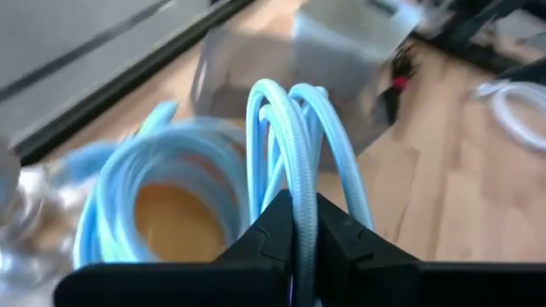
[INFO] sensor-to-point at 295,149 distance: 4 inches
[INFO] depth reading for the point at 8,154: 6 inches
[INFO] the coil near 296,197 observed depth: 3 inches
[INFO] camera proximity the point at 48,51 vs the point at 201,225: the point at 201,225
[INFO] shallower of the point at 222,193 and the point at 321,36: the point at 222,193
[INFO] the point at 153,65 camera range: 15 inches
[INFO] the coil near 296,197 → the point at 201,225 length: 7 inches
